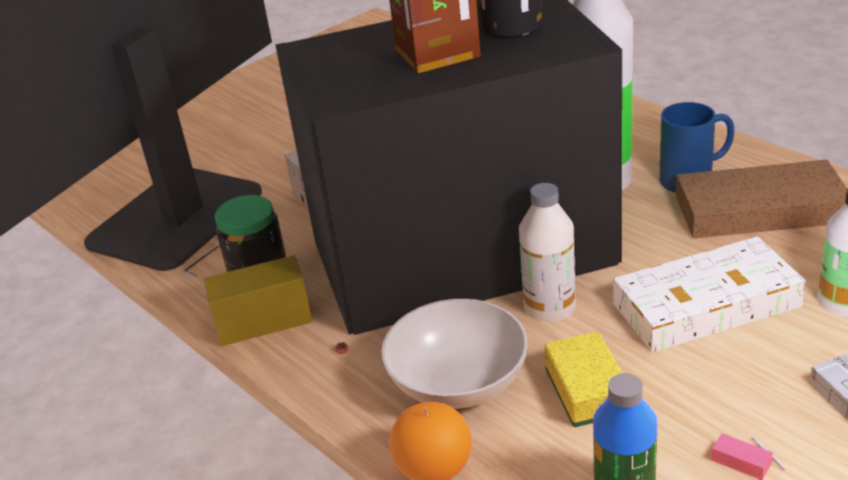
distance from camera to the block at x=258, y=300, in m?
approximately 1.22 metres
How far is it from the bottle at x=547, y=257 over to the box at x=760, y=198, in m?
approximately 0.33 metres
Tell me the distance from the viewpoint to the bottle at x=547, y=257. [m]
approximately 1.16 metres
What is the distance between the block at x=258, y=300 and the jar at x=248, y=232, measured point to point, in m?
approximately 0.10 metres
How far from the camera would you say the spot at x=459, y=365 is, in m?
approximately 1.17 metres
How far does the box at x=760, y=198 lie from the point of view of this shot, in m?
approximately 1.31 metres
